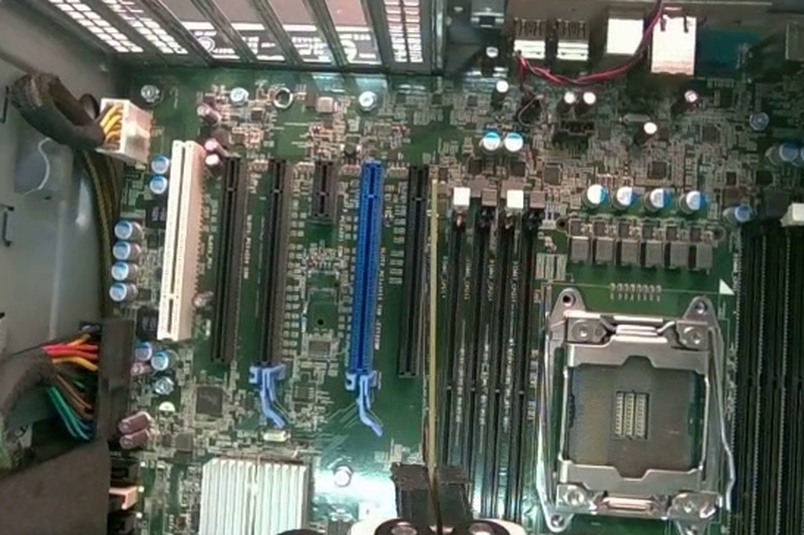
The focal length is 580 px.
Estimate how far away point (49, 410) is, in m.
0.228
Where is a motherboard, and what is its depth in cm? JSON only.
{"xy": [529, 287], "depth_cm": 24.9}
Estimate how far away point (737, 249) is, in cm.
24.6
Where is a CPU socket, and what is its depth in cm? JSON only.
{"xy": [631, 400], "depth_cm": 24.3}
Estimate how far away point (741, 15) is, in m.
0.223
